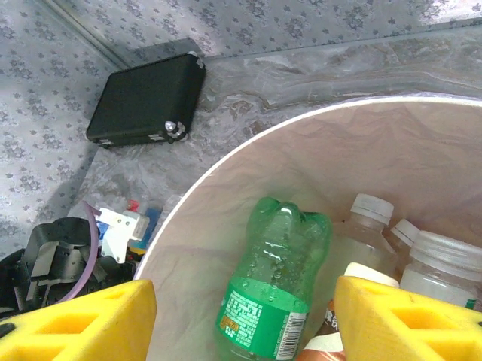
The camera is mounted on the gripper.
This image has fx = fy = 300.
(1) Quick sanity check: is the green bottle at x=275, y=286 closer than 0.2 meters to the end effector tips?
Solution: Yes.
